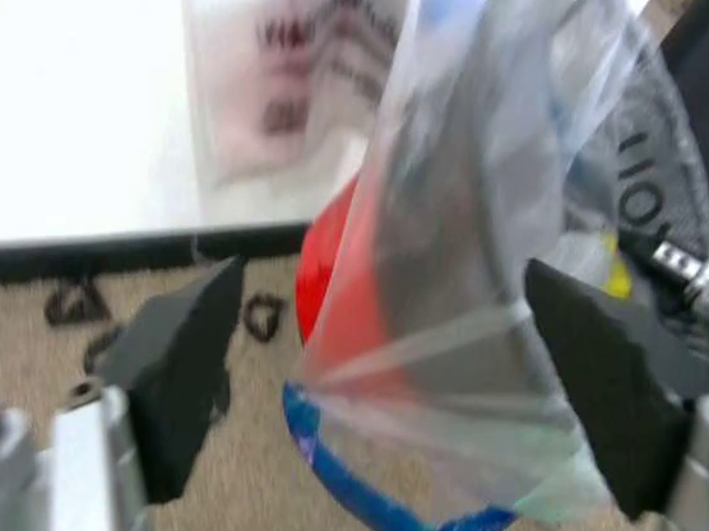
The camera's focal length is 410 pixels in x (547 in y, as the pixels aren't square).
Query: Let me know the depth of the spot at (277,219). (Unit: millimeters) Roughly is fine.
Result: 582
Query: The spot at (701,52) from the spot at (116,167), distance in millimeters? Roughly is fine.
Result: 815
Query: Which of the spot at (102,298) and the spot at (230,36) is the camera farther from?
Result: spot at (102,298)
Query: At what distance from the camera does the spot at (116,167) appear in millimeters? Roughly is fine.
Result: 440
Query: Which is the closer of the two, the spot at (701,52) or the spot at (251,88)?
Result: spot at (251,88)
